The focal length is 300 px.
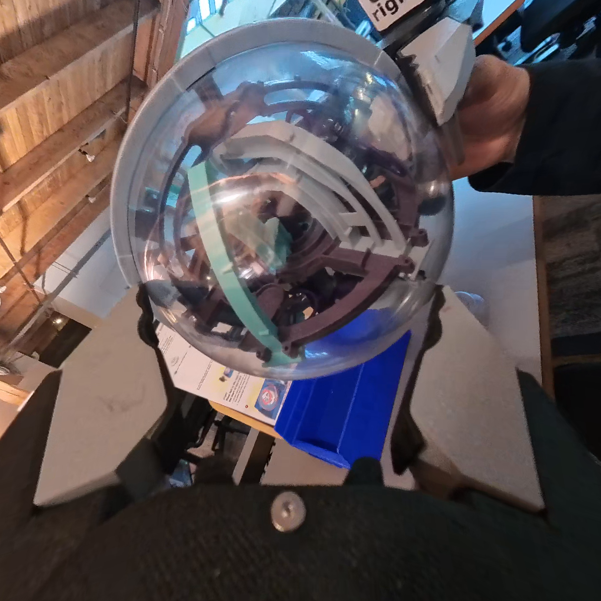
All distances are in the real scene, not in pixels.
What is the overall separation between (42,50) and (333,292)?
4492mm

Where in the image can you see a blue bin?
(343, 413)

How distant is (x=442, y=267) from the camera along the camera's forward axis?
0.130 meters

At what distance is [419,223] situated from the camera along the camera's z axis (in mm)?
118

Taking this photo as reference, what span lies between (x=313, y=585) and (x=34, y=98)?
4.908 metres

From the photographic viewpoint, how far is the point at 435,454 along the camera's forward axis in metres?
0.063

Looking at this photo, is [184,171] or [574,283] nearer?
[184,171]

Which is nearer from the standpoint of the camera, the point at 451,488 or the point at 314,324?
the point at 451,488

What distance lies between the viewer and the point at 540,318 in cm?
43.2

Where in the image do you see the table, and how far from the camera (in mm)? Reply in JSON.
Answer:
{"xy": [494, 240], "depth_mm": 574}

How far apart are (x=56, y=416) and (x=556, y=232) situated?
174.2 centimetres

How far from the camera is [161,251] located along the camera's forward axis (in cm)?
11.6

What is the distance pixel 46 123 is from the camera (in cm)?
362.7

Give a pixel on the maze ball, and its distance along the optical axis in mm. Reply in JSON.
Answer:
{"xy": [282, 201], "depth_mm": 105}

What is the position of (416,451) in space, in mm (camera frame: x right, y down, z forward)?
(26, 34, 68)

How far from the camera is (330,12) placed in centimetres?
474.4

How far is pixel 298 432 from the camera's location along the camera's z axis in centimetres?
64.0

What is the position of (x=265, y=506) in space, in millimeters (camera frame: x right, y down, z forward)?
(-6, 35, 50)

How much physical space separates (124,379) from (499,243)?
2.109 ft

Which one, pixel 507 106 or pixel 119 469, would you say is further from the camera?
pixel 507 106
